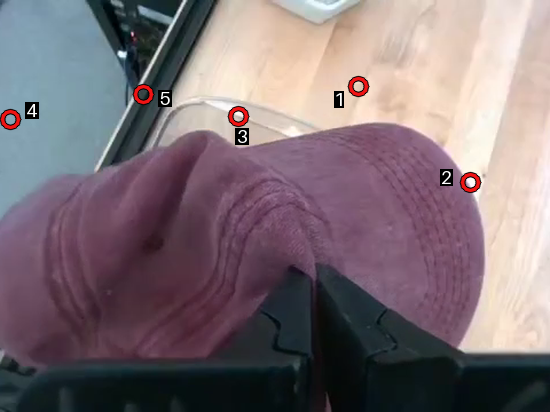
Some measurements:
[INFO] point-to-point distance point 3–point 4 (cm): 113.2
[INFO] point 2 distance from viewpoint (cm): 35.8
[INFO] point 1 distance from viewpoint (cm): 36.1
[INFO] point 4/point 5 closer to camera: point 5
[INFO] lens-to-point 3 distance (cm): 34.1
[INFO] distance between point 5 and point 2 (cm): 31.2
